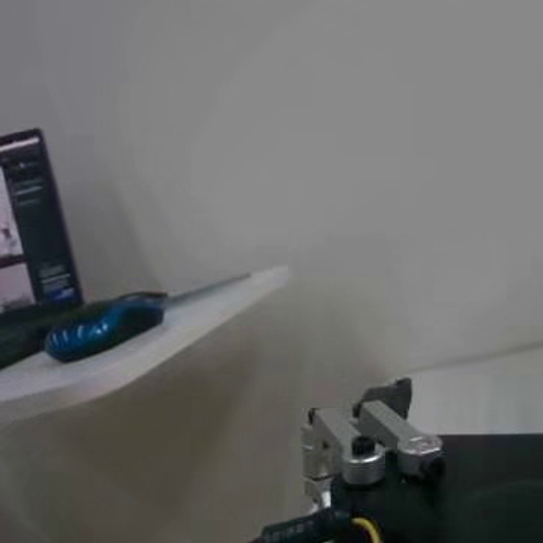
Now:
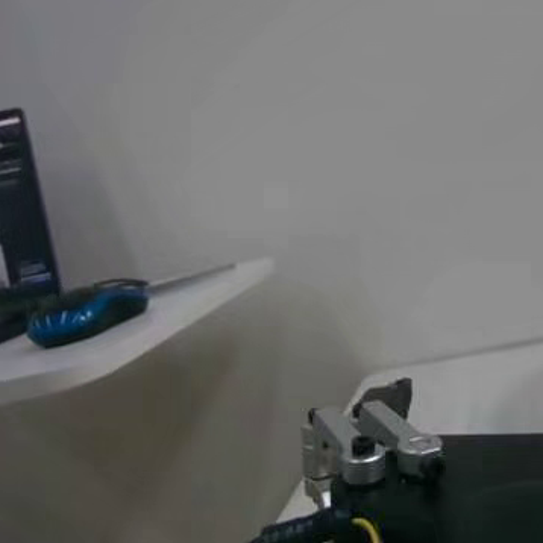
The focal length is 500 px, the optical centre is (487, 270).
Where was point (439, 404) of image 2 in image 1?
[454, 406]
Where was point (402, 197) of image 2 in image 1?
[416, 199]
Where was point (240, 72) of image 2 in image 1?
[249, 80]
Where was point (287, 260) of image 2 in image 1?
[303, 266]
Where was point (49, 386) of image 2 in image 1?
[65, 400]
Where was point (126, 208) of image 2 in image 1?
[144, 221]
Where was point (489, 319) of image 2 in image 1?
[508, 319]
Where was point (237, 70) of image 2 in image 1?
[246, 78]
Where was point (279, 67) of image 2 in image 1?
[288, 73]
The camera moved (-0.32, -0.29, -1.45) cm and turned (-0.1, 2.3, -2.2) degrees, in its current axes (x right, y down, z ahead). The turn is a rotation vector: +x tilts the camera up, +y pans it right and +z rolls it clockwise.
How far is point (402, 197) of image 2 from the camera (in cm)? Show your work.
Same point in image 1: (416, 199)
Lens distortion: small
With the camera's turn undone = (416, 199) rotated by (0.1, -2.3, 2.2) degrees = (398, 195)
Disparity in x = 398 - 402 = -4 px, too small to triangulate
Depth by eye ≈ 69.8 cm
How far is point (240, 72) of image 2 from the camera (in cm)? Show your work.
Same point in image 1: (249, 80)
Lens distortion: small
With the camera's turn undone = (249, 80) rotated by (0.1, -2.3, 2.2) degrees = (231, 66)
Disparity in x = 231 - 240 = -9 px, too small to triangulate
Depth by eye ≈ 66.4 cm
